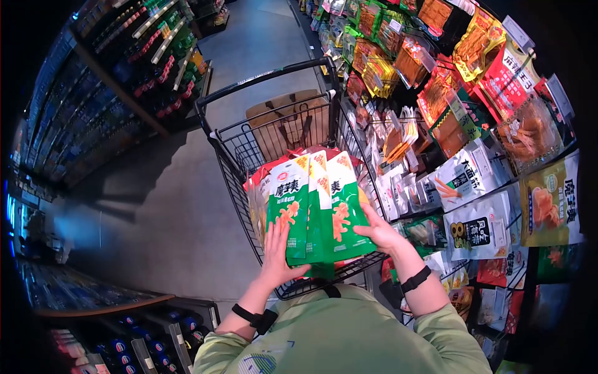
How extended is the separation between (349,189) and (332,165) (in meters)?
0.09

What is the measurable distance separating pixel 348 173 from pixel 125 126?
261.2 cm

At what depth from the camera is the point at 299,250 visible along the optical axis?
41.2cm

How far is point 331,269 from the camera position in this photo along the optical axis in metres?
0.43

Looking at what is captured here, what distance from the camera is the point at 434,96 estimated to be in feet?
1.94

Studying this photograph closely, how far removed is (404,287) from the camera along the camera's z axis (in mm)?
322

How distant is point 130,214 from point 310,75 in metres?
2.69

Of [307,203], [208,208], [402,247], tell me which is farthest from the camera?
[208,208]

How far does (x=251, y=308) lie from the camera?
355 millimetres

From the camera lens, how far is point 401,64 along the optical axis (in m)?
0.68

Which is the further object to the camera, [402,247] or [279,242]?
[279,242]

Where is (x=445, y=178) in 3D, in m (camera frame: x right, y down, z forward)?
(0.457, -0.036, 0.480)

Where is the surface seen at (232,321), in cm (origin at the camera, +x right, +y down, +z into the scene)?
(-14.9, 28.9, 33.0)

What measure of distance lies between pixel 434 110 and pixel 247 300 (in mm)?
937

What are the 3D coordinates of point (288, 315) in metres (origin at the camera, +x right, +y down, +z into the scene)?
(-0.027, 0.285, 0.369)

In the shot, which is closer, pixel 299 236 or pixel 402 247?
pixel 402 247

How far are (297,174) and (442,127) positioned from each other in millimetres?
591

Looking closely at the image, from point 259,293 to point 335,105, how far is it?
62.7cm

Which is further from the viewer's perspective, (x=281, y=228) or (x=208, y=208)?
(x=208, y=208)

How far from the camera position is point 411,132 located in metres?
0.72

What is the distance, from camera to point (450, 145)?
552 millimetres

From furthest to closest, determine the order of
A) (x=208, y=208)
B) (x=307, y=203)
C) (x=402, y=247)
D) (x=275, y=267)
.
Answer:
(x=208, y=208), (x=307, y=203), (x=275, y=267), (x=402, y=247)

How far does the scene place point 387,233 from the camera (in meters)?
0.37
